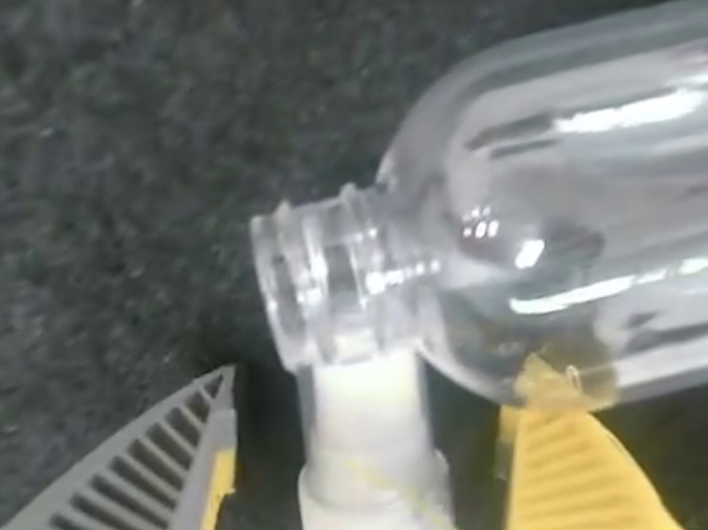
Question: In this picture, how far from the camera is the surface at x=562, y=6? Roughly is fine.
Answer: Around 11 cm.

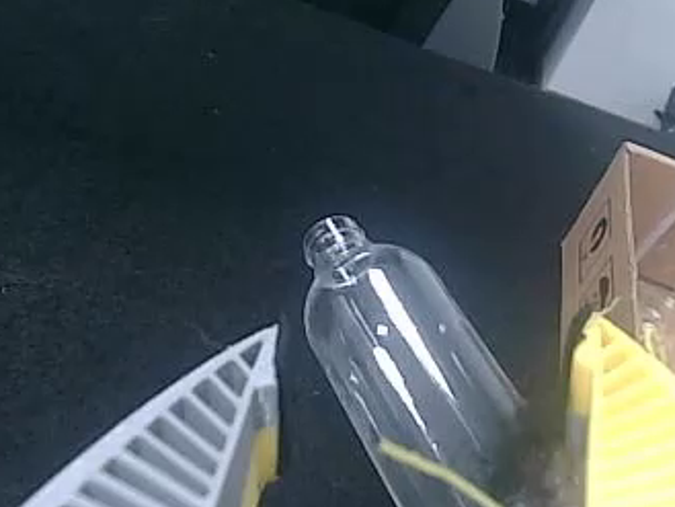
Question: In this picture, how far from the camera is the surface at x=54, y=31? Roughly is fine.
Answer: Around 36 cm.

